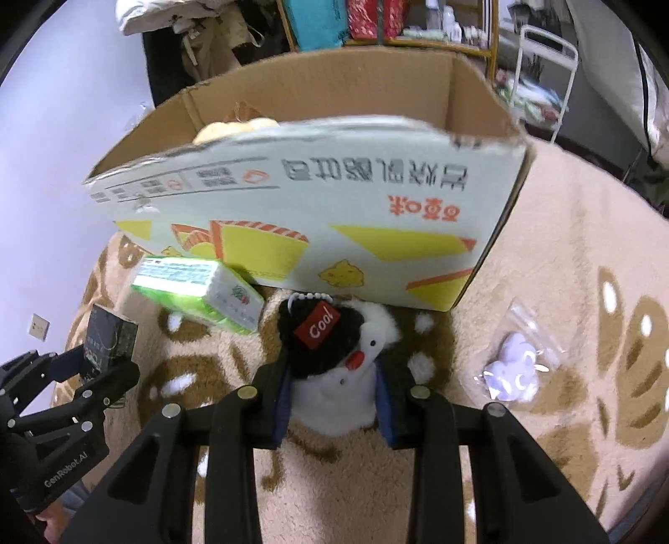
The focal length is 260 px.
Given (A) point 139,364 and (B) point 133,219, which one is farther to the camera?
(A) point 139,364

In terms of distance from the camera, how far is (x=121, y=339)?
11.9 cm

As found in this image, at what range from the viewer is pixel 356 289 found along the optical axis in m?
0.14

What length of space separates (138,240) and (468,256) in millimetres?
212

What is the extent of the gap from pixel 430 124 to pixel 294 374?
196 millimetres

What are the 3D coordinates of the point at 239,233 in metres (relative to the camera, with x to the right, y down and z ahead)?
(-0.044, -0.021, 0.115)

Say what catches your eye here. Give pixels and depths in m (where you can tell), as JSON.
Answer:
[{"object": "clear bag", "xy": [519, 364]}, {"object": "pack", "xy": [109, 340]}, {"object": "plush penguin", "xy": [338, 364], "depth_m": 0.098}, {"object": "rug", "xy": [564, 251]}]

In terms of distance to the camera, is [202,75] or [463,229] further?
[202,75]

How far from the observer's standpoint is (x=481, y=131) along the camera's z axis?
0.09 m

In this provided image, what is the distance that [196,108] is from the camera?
0.19m

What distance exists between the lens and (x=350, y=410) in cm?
9.9

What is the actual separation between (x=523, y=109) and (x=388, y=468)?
865 millimetres

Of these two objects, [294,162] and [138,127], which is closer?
[294,162]

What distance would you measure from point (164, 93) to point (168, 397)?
3.049 feet

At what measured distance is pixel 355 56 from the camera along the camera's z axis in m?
0.13

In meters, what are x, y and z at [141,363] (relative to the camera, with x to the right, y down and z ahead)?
(-0.161, 0.072, 0.164)

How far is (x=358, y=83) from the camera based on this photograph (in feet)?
0.50

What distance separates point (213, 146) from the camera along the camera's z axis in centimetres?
6.8
